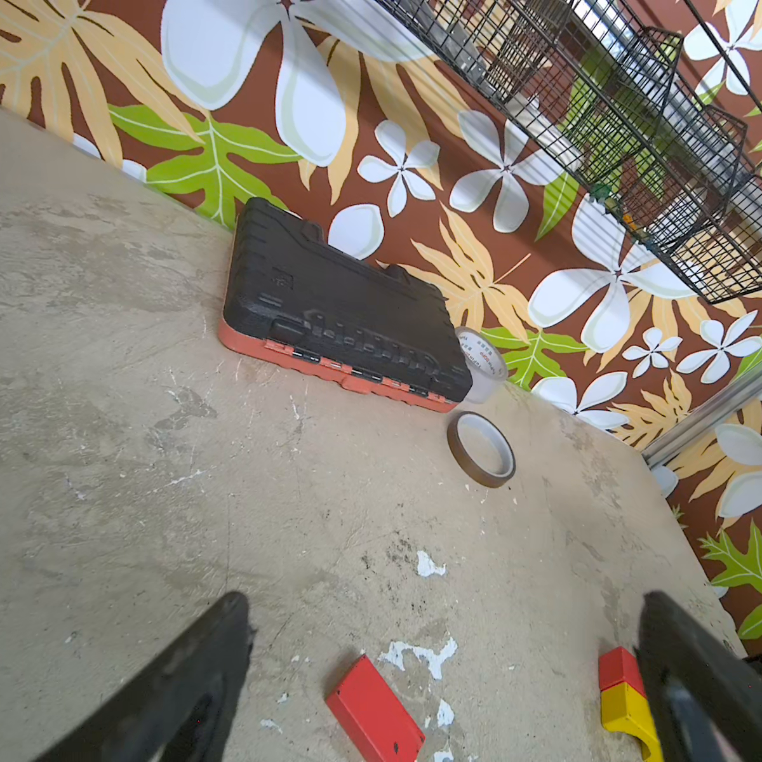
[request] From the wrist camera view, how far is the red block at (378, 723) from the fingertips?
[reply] About 216 mm
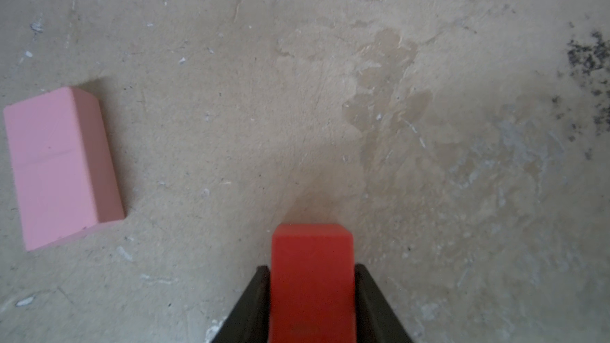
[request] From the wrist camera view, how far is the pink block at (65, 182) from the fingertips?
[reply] About 109 mm
